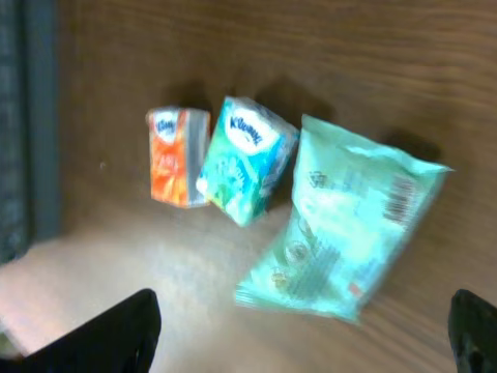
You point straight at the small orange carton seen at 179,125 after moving 9.1 cm left and 0.7 cm up.
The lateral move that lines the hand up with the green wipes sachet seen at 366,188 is 3.3 cm right.
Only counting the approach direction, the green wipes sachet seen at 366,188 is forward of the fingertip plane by 8.3 cm.
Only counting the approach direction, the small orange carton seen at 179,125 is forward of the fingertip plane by 17.6 cm.
